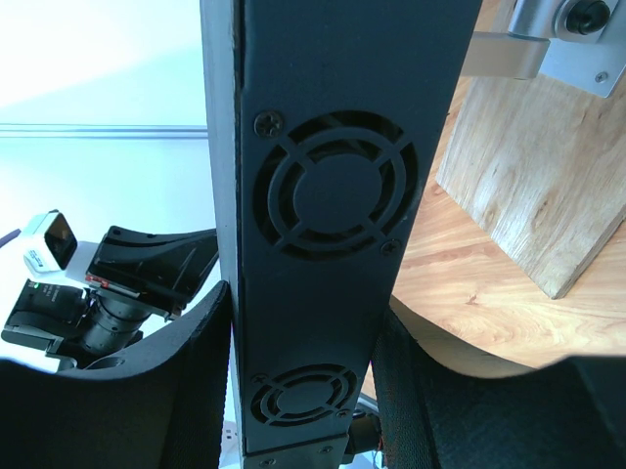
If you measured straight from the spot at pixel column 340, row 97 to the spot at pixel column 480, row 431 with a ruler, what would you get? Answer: Approximately 2.2 in
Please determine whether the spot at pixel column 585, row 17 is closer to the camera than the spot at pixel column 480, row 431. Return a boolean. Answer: False
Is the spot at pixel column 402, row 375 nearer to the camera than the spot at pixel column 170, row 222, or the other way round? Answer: The spot at pixel column 402, row 375
